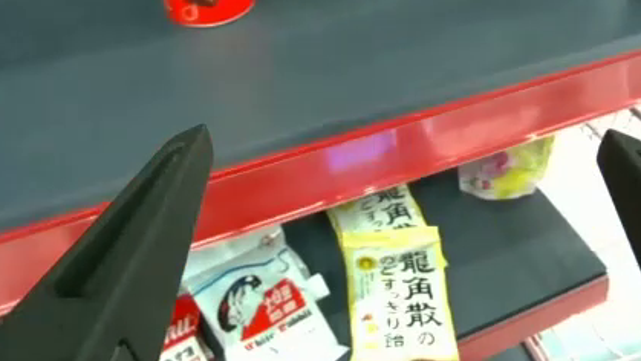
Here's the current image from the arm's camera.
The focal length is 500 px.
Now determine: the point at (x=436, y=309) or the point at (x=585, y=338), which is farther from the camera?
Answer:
the point at (x=585, y=338)
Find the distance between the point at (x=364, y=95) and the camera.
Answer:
29.4 centimeters
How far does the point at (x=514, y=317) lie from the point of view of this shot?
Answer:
61.4 centimeters
